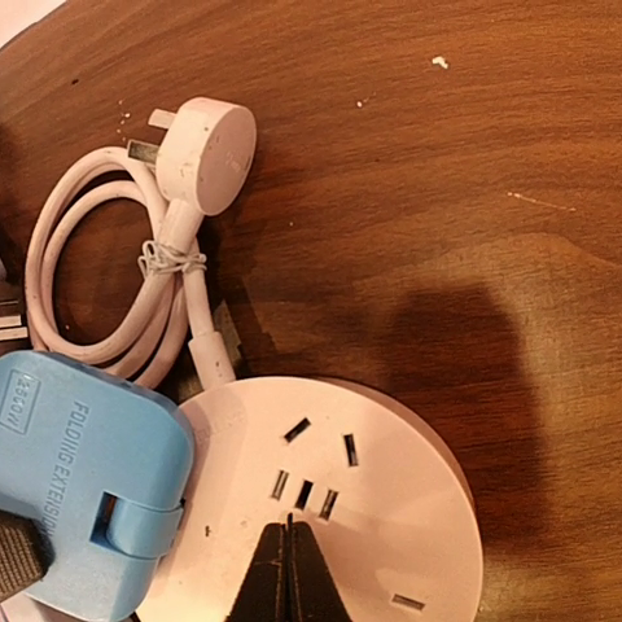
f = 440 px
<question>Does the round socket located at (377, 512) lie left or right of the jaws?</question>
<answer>Right</answer>
